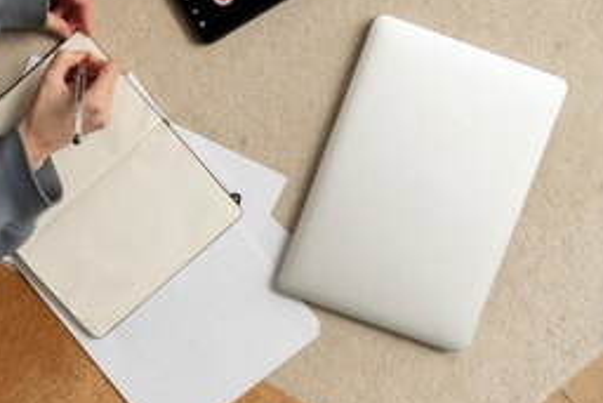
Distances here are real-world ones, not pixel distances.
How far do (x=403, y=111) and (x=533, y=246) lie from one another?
0.56 ft

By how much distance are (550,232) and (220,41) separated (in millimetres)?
333

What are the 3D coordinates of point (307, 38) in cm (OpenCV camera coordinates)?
(0, -14, 96)

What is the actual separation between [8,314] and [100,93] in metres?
0.21

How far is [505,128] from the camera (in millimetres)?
958

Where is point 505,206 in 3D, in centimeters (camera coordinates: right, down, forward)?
(17, 0, 96)

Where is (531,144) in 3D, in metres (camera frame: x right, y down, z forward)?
(0.19, -0.05, 0.96)

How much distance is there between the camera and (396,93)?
948 millimetres

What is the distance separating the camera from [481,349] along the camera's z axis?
3.27 feet

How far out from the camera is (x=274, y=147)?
3.14 feet

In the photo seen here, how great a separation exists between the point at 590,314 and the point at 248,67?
14.6 inches

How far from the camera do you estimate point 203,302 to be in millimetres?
940

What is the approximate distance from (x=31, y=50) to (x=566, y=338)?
1.74ft

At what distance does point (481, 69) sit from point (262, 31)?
0.62ft

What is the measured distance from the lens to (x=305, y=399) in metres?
0.98

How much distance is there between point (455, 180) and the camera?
37.3 inches

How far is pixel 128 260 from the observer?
92cm

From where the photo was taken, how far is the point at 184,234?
0.92 meters
